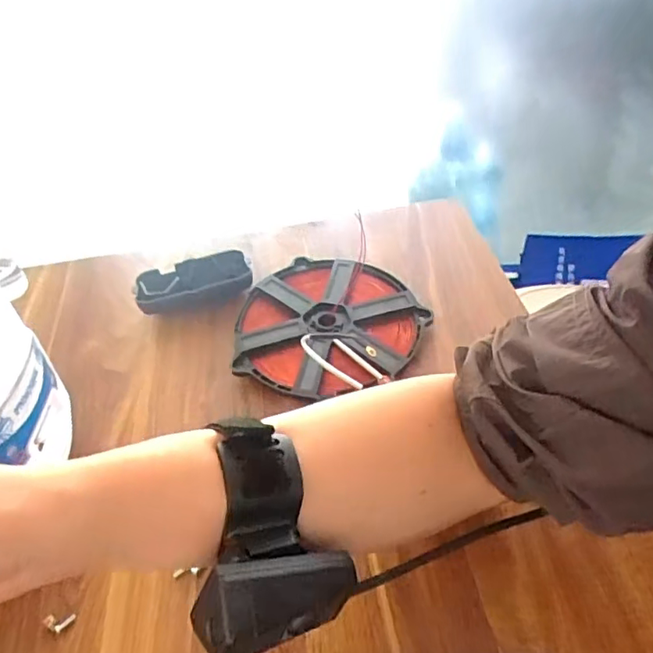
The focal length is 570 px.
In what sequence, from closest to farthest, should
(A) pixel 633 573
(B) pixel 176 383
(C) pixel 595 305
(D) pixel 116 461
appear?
1. (D) pixel 116 461
2. (C) pixel 595 305
3. (A) pixel 633 573
4. (B) pixel 176 383

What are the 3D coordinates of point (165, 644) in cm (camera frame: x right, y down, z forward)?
(-9.0, 17.9, 31.8)

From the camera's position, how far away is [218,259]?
21.60 inches

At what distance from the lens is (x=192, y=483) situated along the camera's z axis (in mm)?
245

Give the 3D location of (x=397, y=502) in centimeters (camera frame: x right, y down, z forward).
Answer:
(3.6, 8.9, 28.7)

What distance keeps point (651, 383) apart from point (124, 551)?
0.233 m

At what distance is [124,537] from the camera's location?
231 millimetres

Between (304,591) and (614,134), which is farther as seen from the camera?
(614,134)

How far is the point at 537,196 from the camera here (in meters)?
1.443

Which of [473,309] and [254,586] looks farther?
[473,309]

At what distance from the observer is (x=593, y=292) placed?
0.907 ft

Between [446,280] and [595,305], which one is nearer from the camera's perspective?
[595,305]

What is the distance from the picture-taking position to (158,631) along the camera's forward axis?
0.321 m

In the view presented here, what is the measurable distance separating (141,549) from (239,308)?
30.6 centimetres

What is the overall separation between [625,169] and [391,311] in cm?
115.9

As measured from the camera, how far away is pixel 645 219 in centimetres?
148.7

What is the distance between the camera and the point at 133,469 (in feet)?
0.761

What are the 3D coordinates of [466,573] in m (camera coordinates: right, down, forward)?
(0.082, 0.145, 0.333)

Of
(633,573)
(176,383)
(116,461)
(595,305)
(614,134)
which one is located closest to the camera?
(116,461)

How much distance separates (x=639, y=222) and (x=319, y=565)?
1.545m

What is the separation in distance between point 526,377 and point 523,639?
0.150 metres

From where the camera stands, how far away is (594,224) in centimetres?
152.1

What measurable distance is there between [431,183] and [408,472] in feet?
4.222
